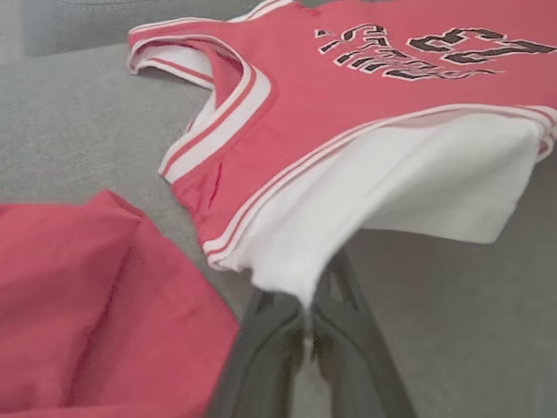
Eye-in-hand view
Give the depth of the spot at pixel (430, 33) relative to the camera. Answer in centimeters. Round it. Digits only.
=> 35
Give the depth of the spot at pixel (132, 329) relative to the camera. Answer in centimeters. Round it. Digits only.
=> 18
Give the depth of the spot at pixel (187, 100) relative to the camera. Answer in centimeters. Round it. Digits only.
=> 29
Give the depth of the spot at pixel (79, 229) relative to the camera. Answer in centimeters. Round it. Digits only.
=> 17
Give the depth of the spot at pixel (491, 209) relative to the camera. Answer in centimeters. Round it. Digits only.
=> 15
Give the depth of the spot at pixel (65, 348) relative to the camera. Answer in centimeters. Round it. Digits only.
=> 16
